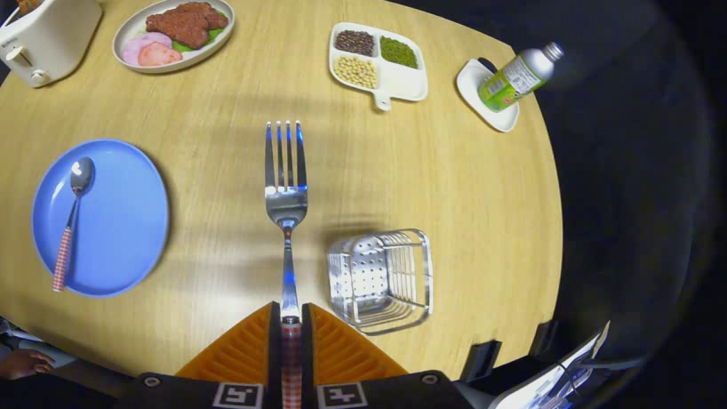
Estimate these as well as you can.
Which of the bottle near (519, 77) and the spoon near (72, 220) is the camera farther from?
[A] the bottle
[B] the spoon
A

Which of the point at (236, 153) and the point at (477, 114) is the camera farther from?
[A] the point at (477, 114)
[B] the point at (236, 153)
A

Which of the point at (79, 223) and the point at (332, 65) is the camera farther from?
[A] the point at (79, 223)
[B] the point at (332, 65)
B

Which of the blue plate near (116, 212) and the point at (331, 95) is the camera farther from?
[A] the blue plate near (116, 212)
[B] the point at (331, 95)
B

